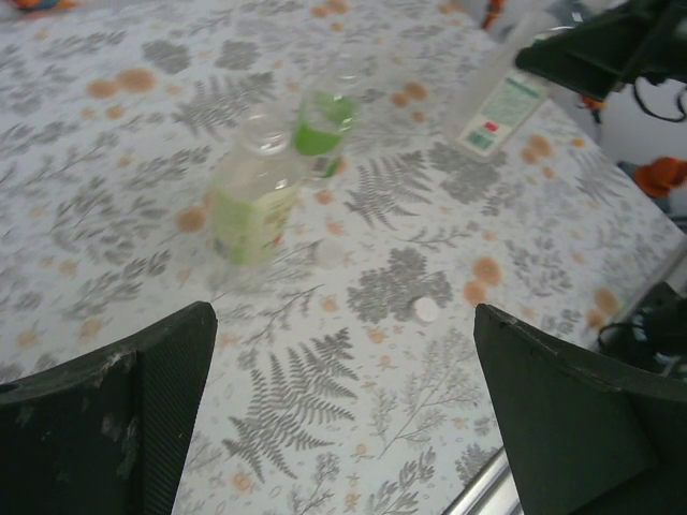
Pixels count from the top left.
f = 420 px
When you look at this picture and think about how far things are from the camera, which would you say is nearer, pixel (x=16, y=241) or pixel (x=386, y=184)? pixel (x=16, y=241)
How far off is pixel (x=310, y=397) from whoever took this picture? 39.3 centimeters
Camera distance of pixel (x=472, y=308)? 49.1 centimeters
